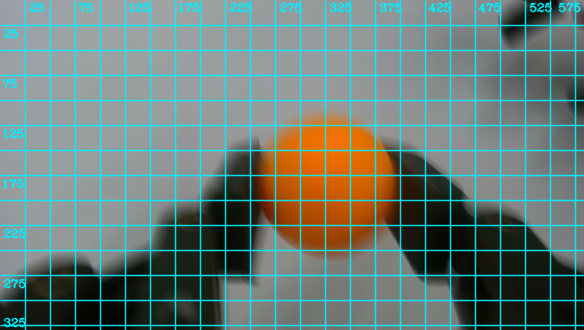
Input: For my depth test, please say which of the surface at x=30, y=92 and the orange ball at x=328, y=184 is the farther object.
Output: the surface at x=30, y=92
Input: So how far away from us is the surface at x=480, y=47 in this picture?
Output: 11.2 inches
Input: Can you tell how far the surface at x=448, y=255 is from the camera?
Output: 3.1 inches
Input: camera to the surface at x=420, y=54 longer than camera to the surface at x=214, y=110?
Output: yes
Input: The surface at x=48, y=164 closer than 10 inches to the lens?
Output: yes
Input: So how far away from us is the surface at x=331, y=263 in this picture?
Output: 6.8 inches
